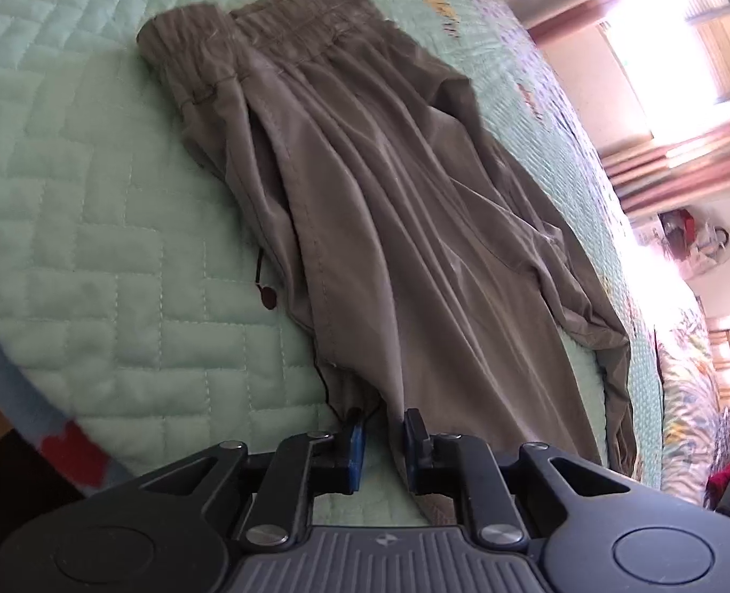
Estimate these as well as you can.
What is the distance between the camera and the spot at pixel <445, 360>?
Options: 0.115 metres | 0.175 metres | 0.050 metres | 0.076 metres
0.175 metres

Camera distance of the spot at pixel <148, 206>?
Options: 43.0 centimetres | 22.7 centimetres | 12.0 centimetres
12.0 centimetres

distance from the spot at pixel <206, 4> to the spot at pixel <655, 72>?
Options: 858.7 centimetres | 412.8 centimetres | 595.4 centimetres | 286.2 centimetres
286.2 centimetres

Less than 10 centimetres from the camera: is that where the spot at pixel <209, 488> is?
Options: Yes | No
Yes

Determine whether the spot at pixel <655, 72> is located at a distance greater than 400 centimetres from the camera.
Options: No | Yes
No

